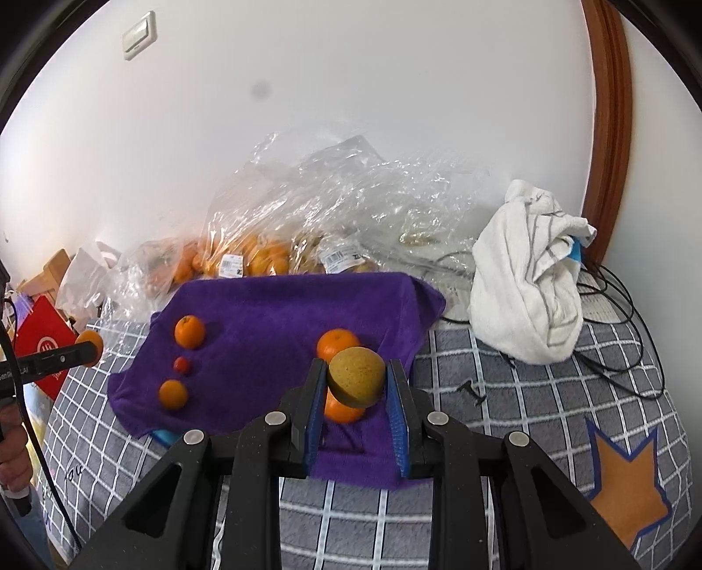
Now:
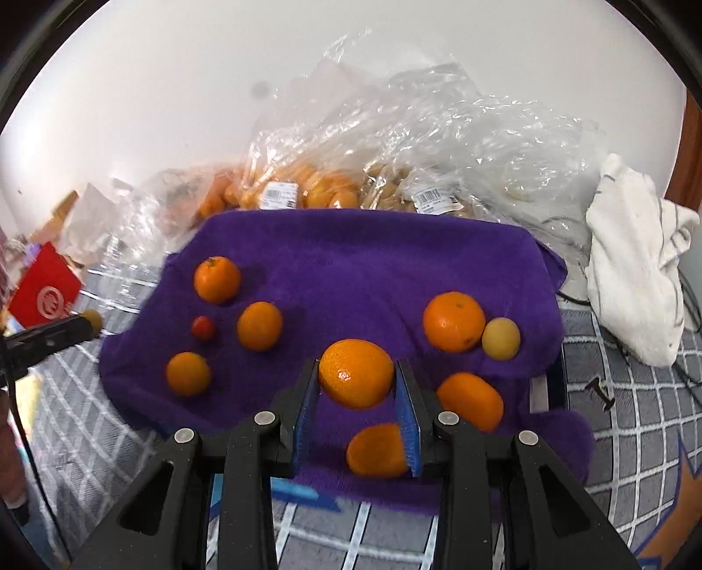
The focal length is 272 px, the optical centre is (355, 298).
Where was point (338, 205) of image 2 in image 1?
[272, 271]
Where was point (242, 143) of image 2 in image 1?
[203, 218]
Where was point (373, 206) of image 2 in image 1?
[295, 270]
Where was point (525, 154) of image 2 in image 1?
[419, 205]
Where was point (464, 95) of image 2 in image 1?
[365, 164]
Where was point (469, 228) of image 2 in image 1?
[360, 279]
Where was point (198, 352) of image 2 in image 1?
[179, 380]
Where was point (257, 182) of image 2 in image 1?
[216, 253]
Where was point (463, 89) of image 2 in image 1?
[364, 159]
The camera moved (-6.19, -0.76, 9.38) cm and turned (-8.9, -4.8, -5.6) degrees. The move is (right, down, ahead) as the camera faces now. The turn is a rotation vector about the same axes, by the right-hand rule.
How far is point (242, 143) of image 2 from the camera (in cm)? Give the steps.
In image 1: (203, 218)
Lens distortion: too large to triangulate
Estimated depth ≈ 34.9 cm
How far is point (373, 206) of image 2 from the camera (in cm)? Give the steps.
In image 1: (295, 270)
Lens distortion: small
Corrected for the turn = (295, 270) rotated by (8.9, 4.8, 5.6) degrees = (322, 222)
Parallax in x = 322 - 373 = -51 px
Pixels from centre = 322 - 355 = -33 px
Depth = (focal length * move right - pixels from centre * move ahead) / parallax = (272 * (-6.19) - (-33) * 9.38) / (-51) = (-1683.68 - (-309.54)) / (-51) = -1374.14 / (-51) = 26.9 cm
